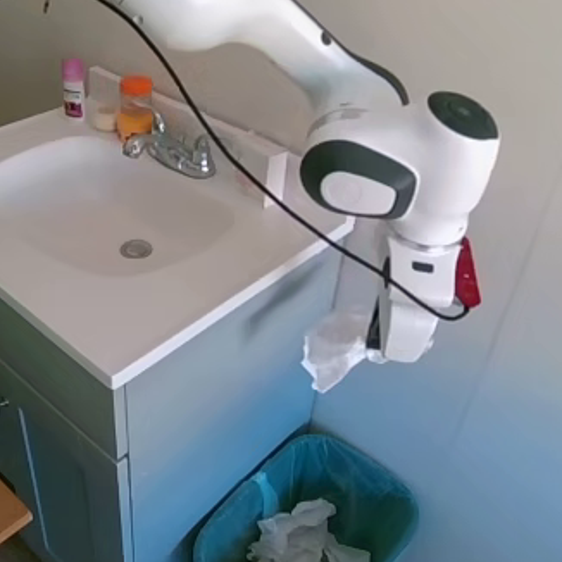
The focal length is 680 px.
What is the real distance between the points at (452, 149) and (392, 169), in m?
0.053
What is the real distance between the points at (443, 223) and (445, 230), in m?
0.009
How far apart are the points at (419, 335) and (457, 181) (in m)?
0.159
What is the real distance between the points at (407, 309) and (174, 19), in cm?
35.1
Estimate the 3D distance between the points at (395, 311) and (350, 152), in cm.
16.9
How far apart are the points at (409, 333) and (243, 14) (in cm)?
34.3
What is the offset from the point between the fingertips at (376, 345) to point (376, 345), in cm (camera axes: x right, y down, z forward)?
-0.4, -0.2, -1.5
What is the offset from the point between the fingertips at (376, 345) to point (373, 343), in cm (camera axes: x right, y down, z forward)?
-0.8, -0.4, -1.6
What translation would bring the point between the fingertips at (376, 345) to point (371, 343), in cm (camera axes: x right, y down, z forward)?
-1.0, -0.4, -1.6
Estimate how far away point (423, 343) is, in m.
0.675
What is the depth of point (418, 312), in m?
0.661
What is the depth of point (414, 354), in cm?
68.5
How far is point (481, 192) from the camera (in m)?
0.626
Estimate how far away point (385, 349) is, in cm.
68.9
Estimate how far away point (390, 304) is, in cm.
66.6
